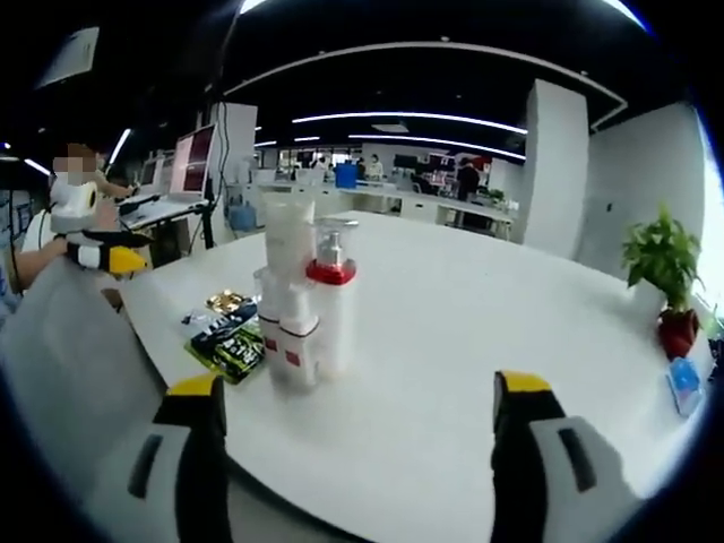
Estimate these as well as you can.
measured distance the surface at (x=416, y=410) to the surface at (x=240, y=338) = 228 mm
more distant of the surface at (x=485, y=389) / the surface at (x=490, y=284) = the surface at (x=490, y=284)
the surface at (x=264, y=184) z-depth = 3234 mm
3D distance between the surface at (x=485, y=389) and the surface at (x=264, y=184) = 3700 mm
nearer of the surface at (x=284, y=72) and the surface at (x=416, y=410) = the surface at (x=416, y=410)
